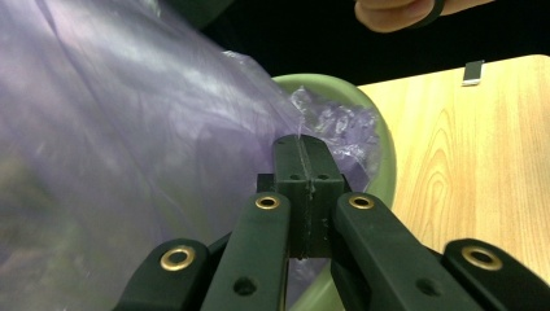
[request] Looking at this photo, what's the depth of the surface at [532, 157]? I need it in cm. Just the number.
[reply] 29.0
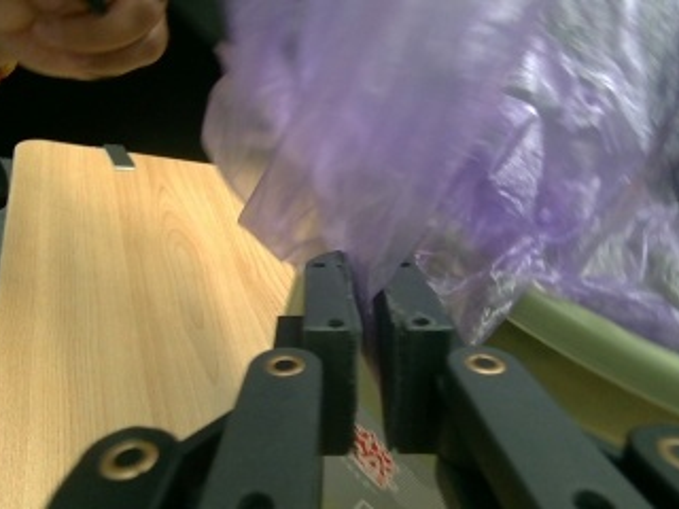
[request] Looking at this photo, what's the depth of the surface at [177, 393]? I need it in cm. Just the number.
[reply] 27.7
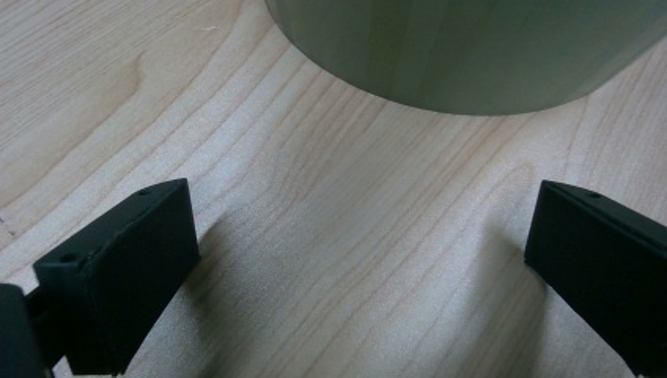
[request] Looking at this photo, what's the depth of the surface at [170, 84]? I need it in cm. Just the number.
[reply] 12.1
